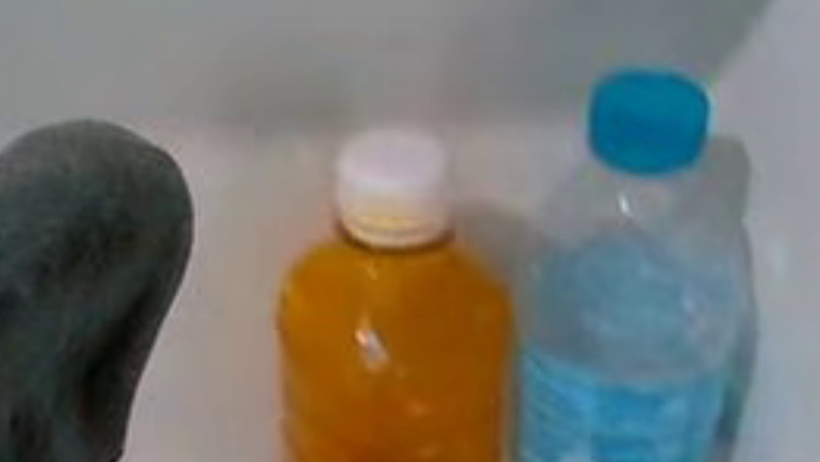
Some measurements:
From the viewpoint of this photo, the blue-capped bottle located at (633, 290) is 32.6 cm away.
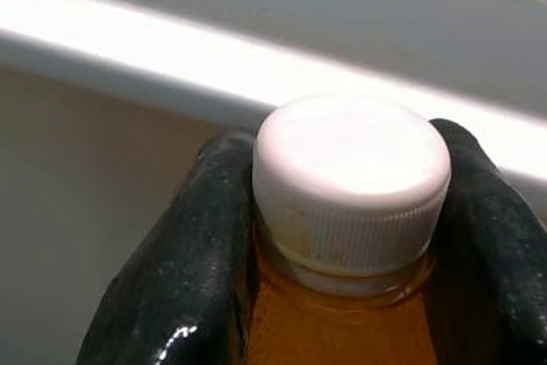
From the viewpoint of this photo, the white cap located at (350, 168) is 7.0 cm away.
